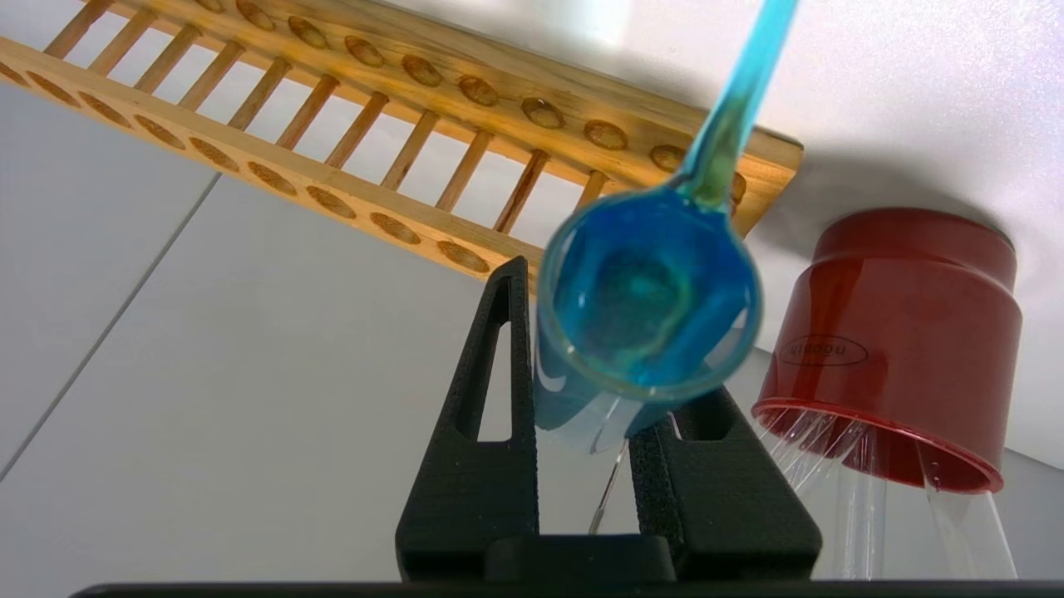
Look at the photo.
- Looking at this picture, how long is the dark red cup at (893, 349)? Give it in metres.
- about 0.115 m
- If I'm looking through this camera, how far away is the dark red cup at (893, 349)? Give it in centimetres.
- about 18.4 cm
